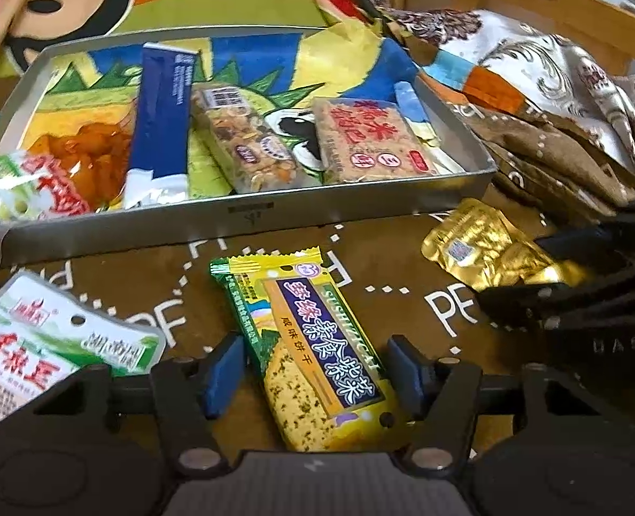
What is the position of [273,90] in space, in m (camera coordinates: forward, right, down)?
(0.336, -0.040, -0.152)

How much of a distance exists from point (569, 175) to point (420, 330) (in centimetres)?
17.6

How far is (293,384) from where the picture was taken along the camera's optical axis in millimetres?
133

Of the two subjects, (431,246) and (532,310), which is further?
(431,246)

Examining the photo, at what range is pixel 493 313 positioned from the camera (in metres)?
0.182

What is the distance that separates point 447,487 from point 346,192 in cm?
18.3

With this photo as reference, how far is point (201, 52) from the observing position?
13.90 inches

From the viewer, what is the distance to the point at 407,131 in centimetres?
28.4

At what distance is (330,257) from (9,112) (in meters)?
0.284

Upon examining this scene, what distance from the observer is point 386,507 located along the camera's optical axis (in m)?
0.050

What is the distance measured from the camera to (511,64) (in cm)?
35.0

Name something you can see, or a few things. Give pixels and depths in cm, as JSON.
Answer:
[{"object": "brown bedspread", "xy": [152, 310], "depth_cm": 18.2}]

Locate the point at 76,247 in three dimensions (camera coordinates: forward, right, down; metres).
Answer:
(0.191, -0.134, -0.005)

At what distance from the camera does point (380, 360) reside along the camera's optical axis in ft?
0.501

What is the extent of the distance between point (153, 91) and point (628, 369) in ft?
1.018

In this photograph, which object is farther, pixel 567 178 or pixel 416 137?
pixel 416 137

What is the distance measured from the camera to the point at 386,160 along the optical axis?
254 millimetres

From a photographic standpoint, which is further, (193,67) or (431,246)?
(193,67)
